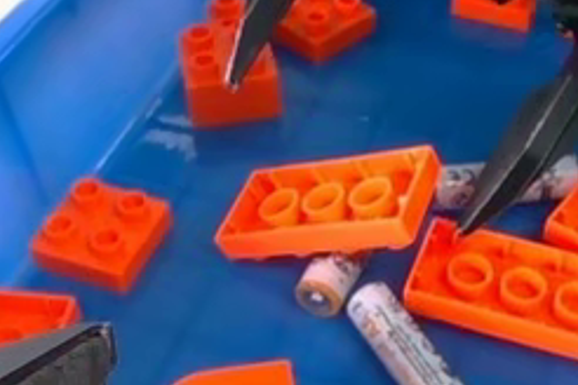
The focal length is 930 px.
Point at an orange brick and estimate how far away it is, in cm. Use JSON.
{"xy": [104, 233], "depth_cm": 25.1}
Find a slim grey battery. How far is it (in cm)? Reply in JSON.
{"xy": [412, 362], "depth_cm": 22.7}
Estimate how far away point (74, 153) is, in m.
0.27
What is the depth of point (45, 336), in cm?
9.4
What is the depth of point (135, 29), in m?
0.29
